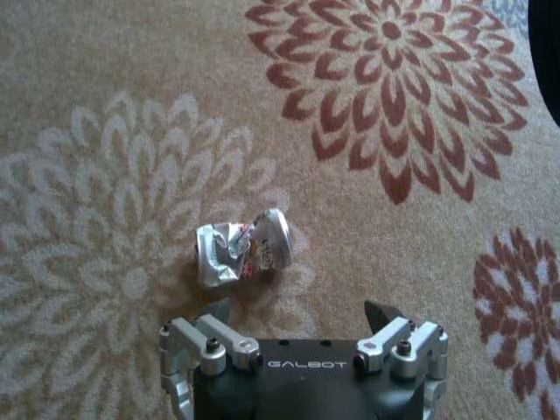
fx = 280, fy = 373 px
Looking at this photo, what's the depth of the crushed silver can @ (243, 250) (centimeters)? Around 33.3 centimeters.
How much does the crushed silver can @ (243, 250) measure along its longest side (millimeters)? About 105 millimeters, I think.
